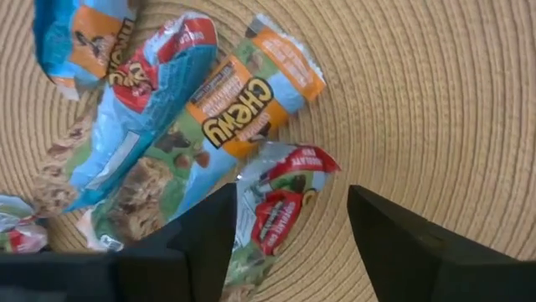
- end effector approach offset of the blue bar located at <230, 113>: 0.6 in.
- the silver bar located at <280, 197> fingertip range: 0.2 in.
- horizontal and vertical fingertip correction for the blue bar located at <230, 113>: 1.0 in left and 1.2 in up.
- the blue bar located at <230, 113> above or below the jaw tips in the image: Above.
